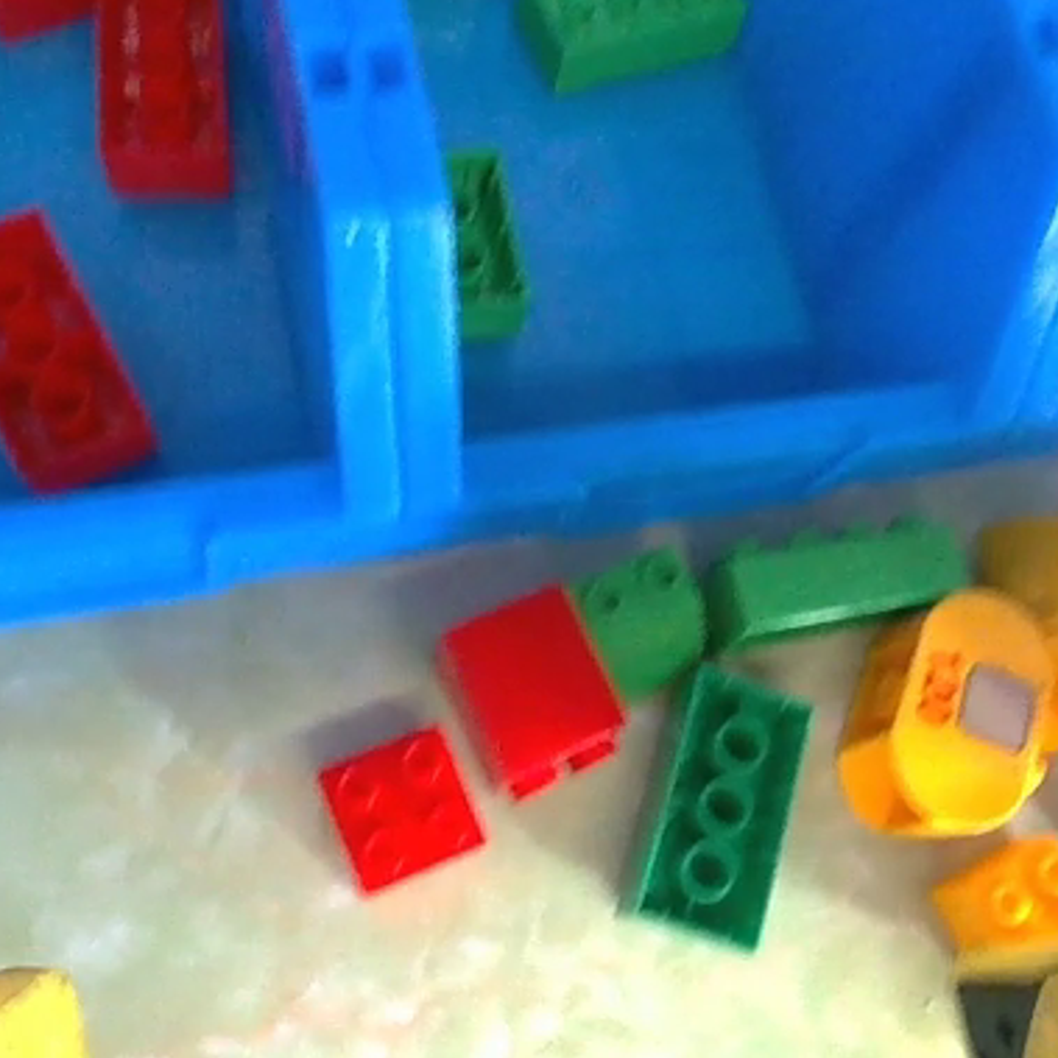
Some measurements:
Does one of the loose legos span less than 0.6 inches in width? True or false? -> False
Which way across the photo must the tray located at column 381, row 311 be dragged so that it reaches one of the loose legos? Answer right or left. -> Right
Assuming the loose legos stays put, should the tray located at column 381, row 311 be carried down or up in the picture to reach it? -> Down
